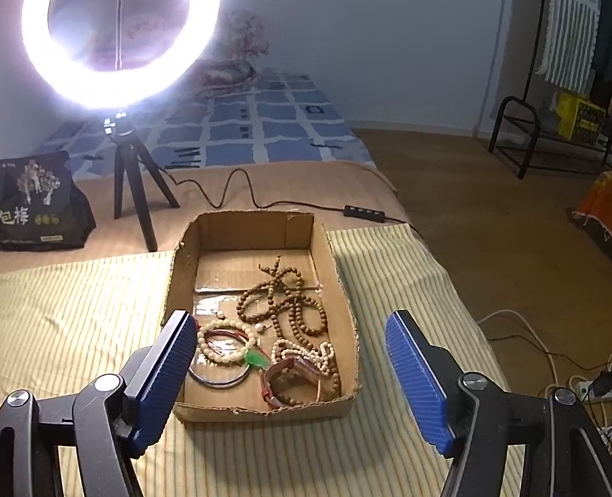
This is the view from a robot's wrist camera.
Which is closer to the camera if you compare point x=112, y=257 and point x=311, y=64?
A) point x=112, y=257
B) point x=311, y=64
A
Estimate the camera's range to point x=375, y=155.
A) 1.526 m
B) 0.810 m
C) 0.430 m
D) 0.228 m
A
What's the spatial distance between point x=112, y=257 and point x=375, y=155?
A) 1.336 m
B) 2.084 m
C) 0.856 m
A
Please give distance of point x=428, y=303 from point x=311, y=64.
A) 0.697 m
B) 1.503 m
B
